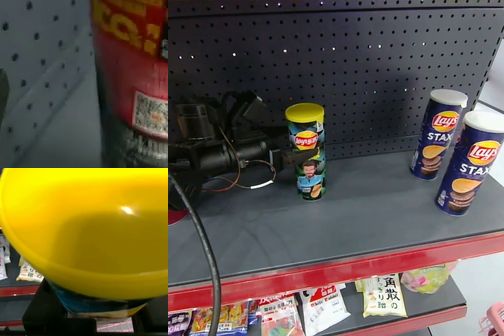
depth reading for the spot at 158,54 - 8.0cm
distance from camera to the spot at 3,64 - 21.7cm
proximity winner the spot at 107,96 vs the spot at 73,132 - the spot at 107,96
distance camera to the spot at 48,30 - 25.1cm
the spot at 160,101 depth (from camera) - 9.1cm
line length the spot at 160,101 to the spot at 158,54 - 1.7cm
